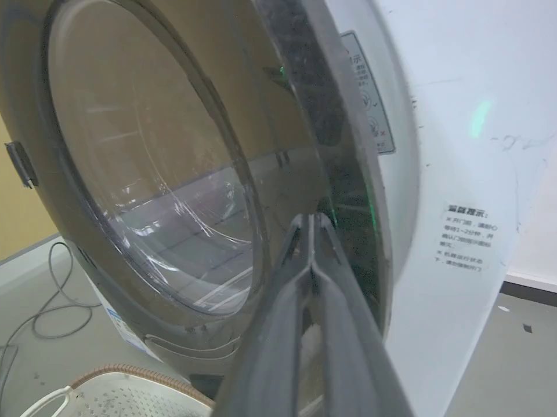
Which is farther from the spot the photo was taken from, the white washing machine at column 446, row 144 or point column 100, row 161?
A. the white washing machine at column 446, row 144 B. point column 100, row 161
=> B. point column 100, row 161
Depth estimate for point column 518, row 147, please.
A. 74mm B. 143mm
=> B. 143mm
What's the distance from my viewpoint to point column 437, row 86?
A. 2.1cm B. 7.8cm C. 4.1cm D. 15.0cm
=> D. 15.0cm
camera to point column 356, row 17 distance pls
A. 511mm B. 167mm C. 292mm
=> B. 167mm
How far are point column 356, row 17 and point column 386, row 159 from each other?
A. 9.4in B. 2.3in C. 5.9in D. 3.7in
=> D. 3.7in
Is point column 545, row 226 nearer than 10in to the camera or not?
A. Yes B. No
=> B. No
